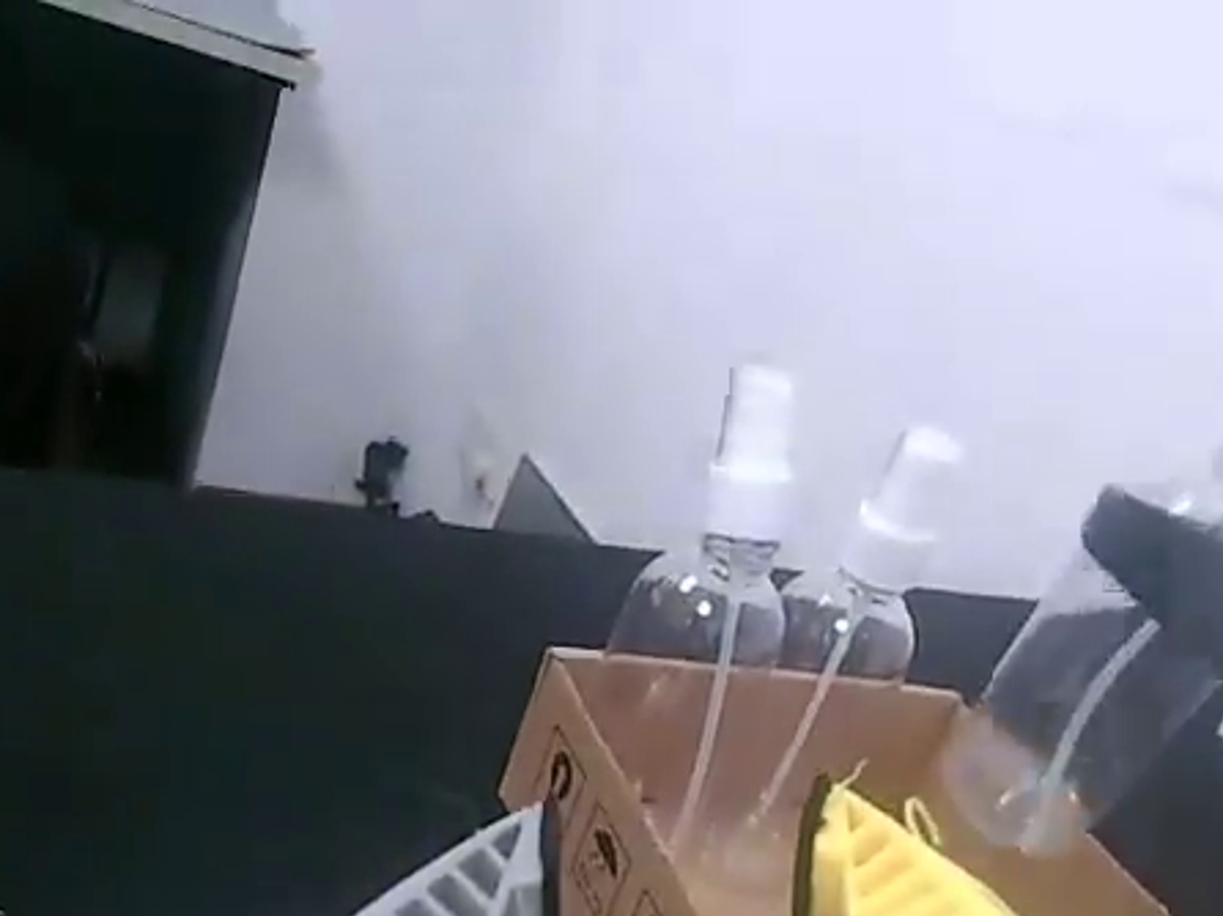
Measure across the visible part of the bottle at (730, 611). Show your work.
Actual span ≈ 4.1 cm
Edge pixels: (642, 570), (784, 637)
Span in pixels = √((784 − 642)² + (637 − 570)²) = 157 px
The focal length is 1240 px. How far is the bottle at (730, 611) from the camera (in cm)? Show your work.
Depth = focal length × actual span / span in pixels = 1240 × 4.1 / 157 = 32.4 cm
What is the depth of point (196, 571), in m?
0.409
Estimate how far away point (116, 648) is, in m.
0.358
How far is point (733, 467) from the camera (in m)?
0.301
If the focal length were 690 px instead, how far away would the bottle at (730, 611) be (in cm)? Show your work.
Depth = focal length × actual span / span in pixels = 690 × 4.1 / 157 = 18.0 cm
